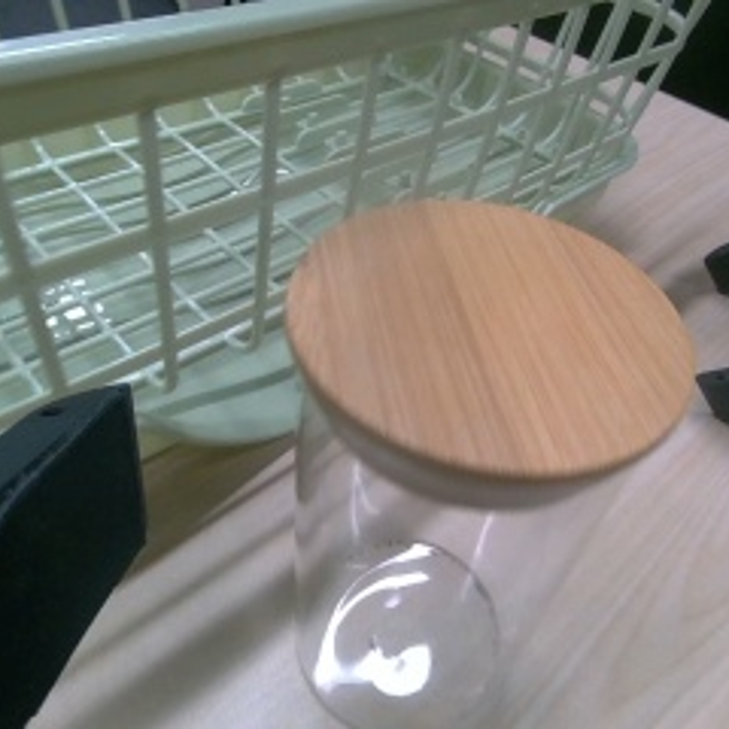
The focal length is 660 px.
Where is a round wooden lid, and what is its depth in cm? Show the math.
Pixel: (493, 341)
Edges: (286, 311), (691, 375)
Apparent size = √((691 - 286)² + (375 - 311)²) = 410 px
Physical size ≈ 6.6 cm
Depth = focal length · physical size / apparent size = 660 · 6.6 / 410 = 10.6 cm
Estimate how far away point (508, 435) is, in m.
0.093
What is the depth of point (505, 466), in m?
0.089
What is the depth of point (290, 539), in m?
0.219
